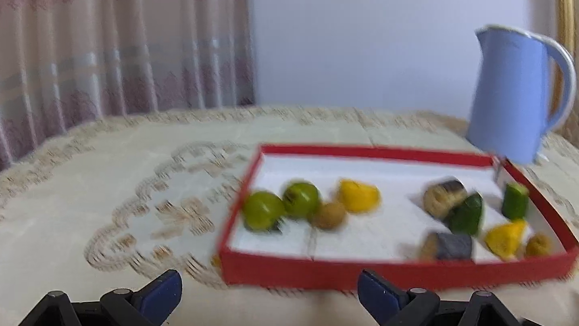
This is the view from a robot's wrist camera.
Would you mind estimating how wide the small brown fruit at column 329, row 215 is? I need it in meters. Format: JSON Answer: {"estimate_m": 0.024}
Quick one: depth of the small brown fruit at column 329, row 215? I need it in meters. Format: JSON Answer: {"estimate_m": 0.244}
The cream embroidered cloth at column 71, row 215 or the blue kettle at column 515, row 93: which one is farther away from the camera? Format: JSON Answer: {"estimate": "blue kettle"}
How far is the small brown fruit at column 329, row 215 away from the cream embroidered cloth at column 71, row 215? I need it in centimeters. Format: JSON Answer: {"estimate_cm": 28.2}
